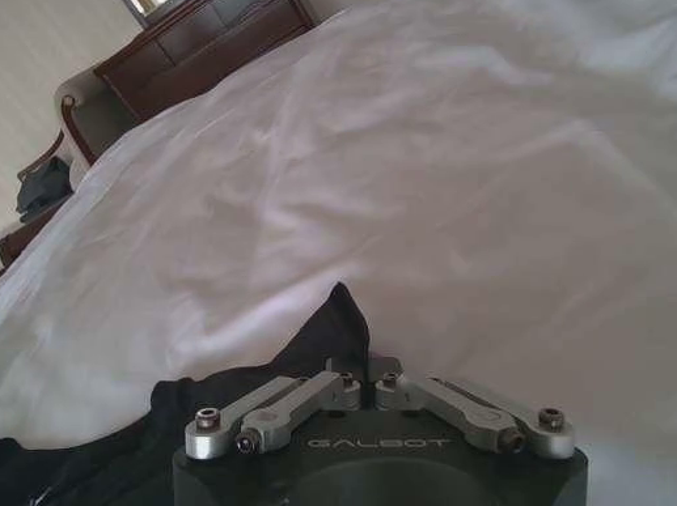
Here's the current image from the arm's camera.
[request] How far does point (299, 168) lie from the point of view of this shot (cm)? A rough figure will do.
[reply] 50
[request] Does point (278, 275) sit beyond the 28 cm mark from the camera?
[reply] Yes.
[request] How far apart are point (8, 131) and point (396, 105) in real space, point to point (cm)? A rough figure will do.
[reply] 374
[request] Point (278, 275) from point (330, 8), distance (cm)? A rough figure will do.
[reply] 304
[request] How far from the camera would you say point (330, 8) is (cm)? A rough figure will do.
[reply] 303
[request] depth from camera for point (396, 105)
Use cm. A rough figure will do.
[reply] 49
